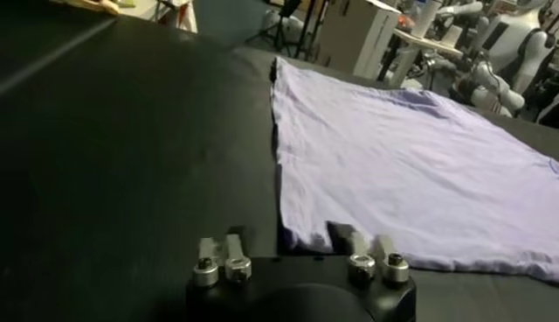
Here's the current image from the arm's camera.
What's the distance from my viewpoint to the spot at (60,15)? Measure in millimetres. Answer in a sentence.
From where the picture was taken, the spot at (60,15) is about 454 mm away.
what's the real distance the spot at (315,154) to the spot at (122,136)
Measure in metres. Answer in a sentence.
The vector from the spot at (315,154) to the spot at (122,136) has a length of 0.206 m.
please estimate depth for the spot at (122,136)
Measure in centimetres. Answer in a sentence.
The depth of the spot at (122,136) is 27.9 cm.
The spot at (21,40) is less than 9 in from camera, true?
Nope.
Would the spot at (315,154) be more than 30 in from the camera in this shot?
Nope.
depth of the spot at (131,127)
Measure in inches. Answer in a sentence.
The spot at (131,127) appears at a camera distance of 11.6 in.
